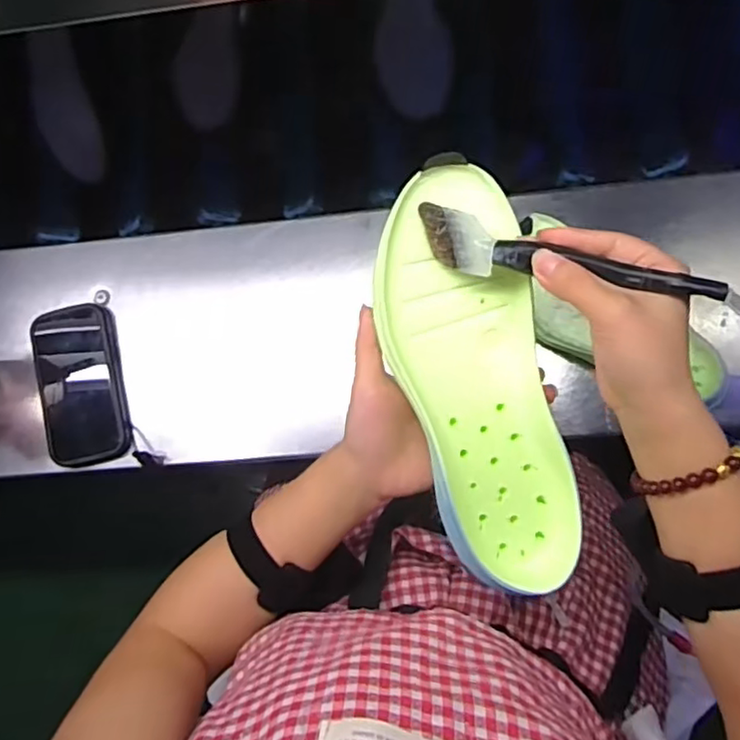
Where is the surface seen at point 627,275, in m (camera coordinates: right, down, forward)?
(0.139, -0.051, 0.344)

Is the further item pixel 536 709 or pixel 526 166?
pixel 526 166

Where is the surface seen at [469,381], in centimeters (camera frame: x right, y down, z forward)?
(6.3, 0.8, 40.8)

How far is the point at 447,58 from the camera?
669mm

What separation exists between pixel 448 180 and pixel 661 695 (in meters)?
0.481

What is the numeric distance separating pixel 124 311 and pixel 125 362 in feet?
0.179

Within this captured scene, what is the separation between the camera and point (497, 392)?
1.337 ft

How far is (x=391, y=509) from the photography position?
54.2 centimetres

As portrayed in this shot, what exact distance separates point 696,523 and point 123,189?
2.253 ft

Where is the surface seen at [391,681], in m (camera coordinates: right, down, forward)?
(0.010, 0.148, 0.303)

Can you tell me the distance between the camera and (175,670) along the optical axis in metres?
0.384

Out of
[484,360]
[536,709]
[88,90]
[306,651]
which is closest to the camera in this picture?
[536,709]

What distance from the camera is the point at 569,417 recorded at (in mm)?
646

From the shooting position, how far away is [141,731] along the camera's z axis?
0.331 m

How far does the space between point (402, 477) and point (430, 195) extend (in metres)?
0.181

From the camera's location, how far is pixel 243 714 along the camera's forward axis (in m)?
0.307

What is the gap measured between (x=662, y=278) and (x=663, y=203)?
12.59 inches

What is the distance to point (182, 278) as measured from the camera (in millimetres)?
660

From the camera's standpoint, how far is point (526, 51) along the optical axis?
27.99 inches

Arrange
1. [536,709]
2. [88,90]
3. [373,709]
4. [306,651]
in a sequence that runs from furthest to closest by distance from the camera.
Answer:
[88,90], [306,651], [536,709], [373,709]

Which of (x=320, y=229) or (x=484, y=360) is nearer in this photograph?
(x=484, y=360)

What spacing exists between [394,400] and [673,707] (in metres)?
0.405

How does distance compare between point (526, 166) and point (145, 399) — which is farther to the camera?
point (526, 166)
